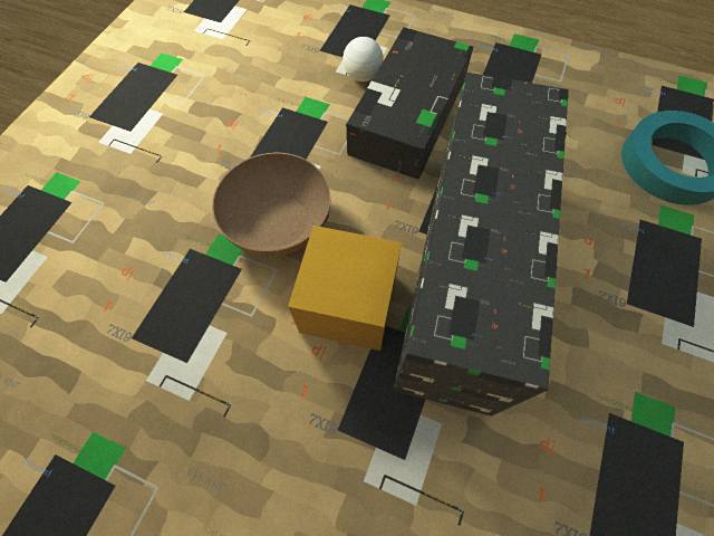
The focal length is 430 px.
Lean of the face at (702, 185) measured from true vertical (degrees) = 88
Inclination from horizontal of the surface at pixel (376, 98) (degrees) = 0
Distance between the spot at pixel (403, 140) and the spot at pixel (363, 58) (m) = 0.139
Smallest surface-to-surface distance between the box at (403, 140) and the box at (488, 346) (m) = 0.017
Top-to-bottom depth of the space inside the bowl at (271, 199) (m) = 0.041
